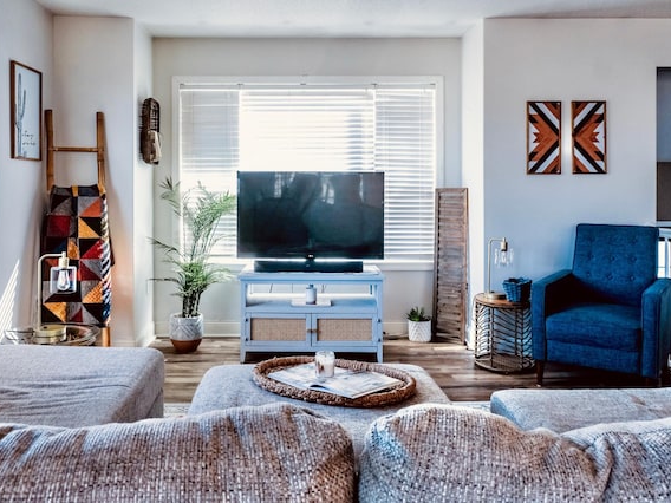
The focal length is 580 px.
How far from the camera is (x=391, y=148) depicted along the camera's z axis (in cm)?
508

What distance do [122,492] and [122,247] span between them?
157 inches

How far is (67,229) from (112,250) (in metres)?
0.38

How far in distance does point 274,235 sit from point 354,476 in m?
3.78

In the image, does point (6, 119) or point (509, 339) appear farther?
point (509, 339)

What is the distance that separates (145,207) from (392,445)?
435 cm

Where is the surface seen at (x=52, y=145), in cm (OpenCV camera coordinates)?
(-208, -78, 426)

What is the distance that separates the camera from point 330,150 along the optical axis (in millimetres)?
5043

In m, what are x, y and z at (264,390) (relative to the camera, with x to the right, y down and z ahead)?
(-0.26, 0.50, 2.12)

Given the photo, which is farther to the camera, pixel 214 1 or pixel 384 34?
pixel 384 34

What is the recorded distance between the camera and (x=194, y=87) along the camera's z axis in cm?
498

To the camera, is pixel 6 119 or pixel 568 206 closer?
pixel 6 119

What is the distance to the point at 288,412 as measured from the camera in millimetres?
825

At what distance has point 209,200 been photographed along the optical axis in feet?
15.9

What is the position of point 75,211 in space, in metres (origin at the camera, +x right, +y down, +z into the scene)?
(-1.88, -0.29, 4.19)

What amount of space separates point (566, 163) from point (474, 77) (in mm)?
990

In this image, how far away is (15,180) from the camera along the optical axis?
12.5 feet

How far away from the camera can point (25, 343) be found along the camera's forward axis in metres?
2.73

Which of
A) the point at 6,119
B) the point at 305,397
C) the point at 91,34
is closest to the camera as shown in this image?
the point at 305,397

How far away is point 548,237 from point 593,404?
9.16ft

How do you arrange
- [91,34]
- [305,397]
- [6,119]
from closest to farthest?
1. [305,397]
2. [6,119]
3. [91,34]

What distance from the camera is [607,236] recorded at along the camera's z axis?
418 cm

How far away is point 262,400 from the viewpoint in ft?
6.61
